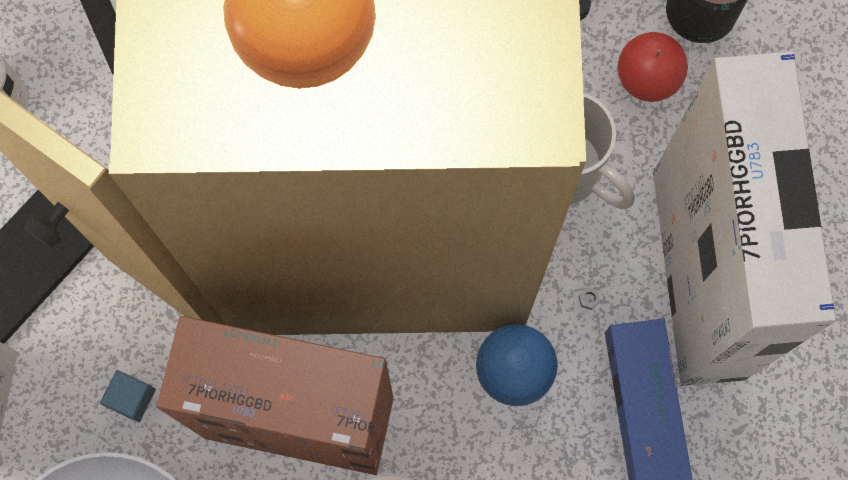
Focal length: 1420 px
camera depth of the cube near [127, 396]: 115.8 cm
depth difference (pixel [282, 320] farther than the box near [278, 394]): 16.5 cm
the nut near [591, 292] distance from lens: 120.1 cm
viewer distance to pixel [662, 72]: 119.9 cm
